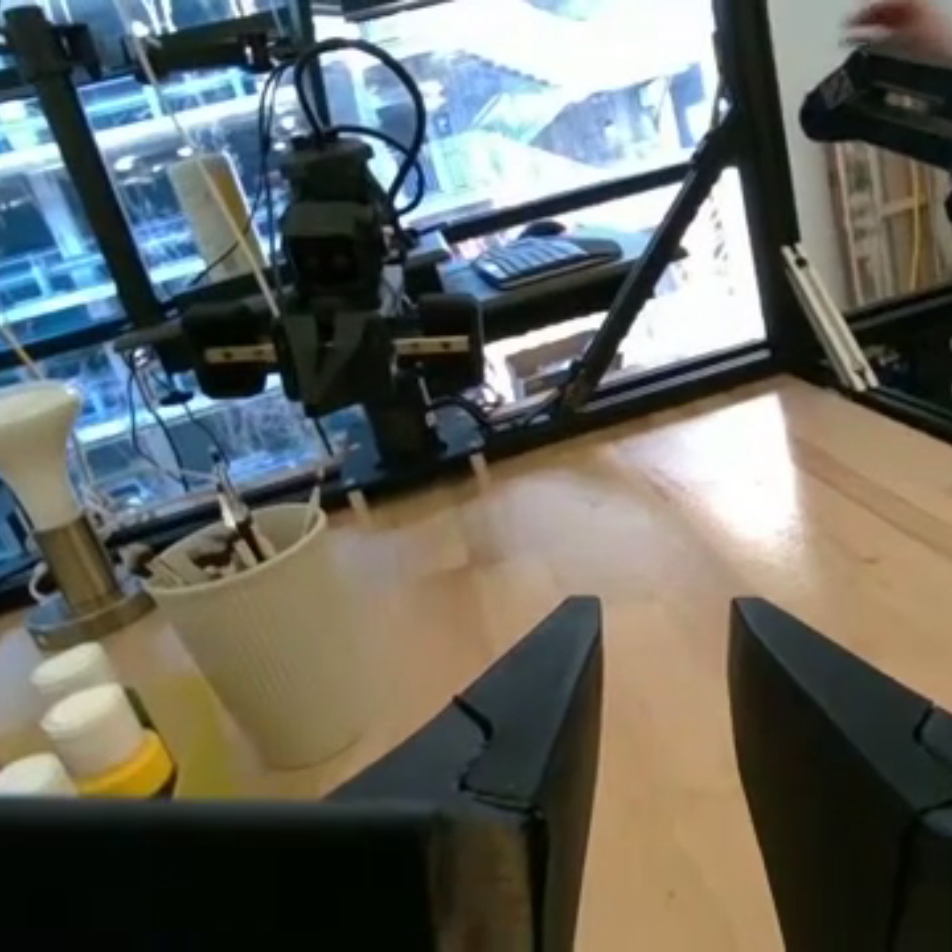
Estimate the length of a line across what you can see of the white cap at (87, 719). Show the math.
Actual size ≈ 2.9 cm
Opposite edges: (75, 694), (112, 767)
Size in the image = √((112 - 75)² + (767 - 694)²) = 82 px
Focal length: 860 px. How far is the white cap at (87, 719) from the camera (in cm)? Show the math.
Distance = focal length × actual size / size in the image = 860 × 2.9 / 82 = 30.4 cm
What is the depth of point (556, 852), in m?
0.07
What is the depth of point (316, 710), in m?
0.40
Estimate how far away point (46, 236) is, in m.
3.20
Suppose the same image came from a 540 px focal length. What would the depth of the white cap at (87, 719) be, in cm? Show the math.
Distance = focal length × actual size / size in the image = 540 × 2.9 / 82 = 19.1 cm
